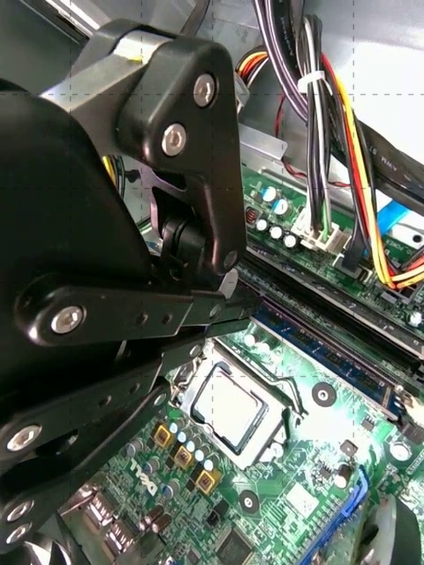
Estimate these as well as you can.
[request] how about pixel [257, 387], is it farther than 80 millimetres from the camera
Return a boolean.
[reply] true
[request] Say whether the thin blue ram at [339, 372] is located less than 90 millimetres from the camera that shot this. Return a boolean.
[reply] false
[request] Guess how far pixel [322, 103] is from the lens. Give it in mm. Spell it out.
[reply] one hundred twenty-one millimetres
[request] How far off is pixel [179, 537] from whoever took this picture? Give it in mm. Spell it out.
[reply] two hundred ten millimetres
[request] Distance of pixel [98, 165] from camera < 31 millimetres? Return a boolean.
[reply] false
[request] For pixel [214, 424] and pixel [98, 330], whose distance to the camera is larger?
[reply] pixel [214, 424]
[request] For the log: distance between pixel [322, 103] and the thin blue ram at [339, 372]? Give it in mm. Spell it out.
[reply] one hundred fifteen millimetres
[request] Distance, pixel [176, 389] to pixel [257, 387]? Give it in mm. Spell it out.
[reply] fifty-four millimetres
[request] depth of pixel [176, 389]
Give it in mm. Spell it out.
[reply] two hundred eleven millimetres
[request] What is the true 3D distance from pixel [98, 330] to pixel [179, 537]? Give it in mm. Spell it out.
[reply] one hundred ninety-nine millimetres
